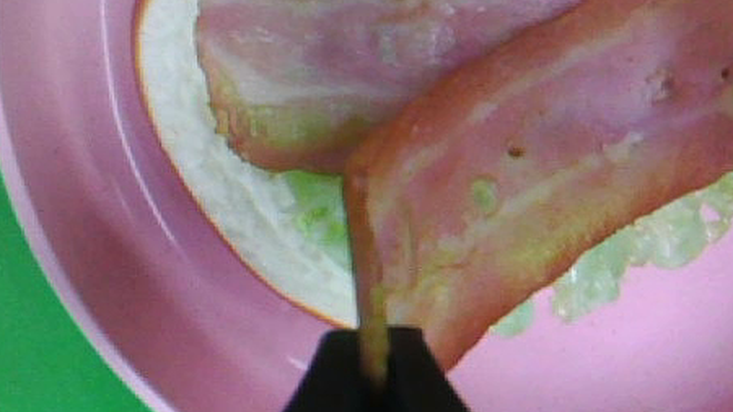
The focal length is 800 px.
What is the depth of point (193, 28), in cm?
15.7
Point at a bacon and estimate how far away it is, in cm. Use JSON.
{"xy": [618, 106], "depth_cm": 14.4}
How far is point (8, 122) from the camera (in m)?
0.149
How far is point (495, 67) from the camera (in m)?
0.143
